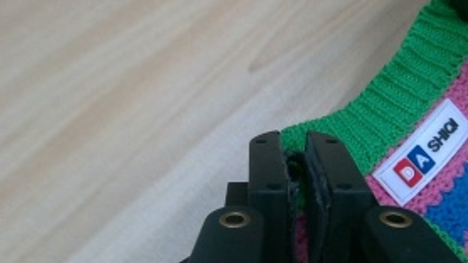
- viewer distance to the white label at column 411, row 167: 0.109 metres.
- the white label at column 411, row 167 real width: 0.013 metres.
